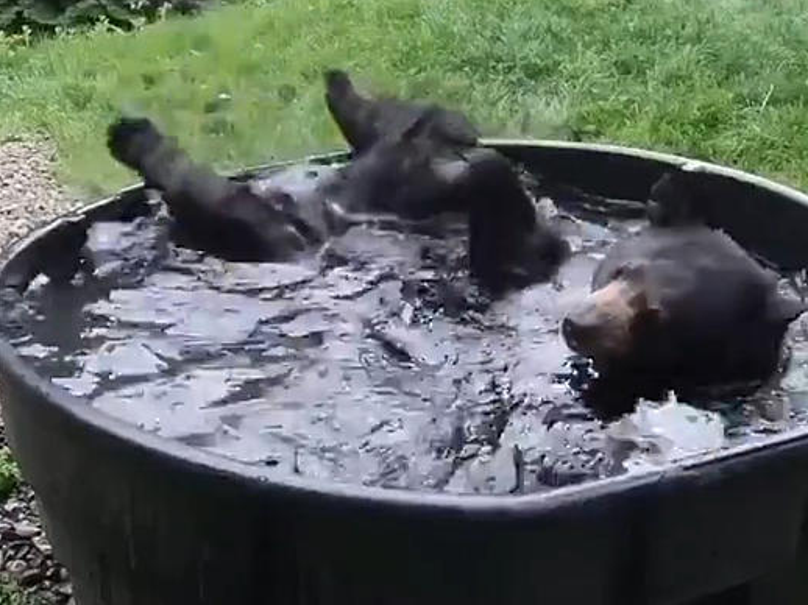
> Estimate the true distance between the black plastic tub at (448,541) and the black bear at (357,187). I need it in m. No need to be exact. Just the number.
1.6
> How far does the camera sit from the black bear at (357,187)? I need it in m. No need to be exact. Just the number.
4.5
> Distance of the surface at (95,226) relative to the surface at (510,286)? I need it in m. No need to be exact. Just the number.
0.9
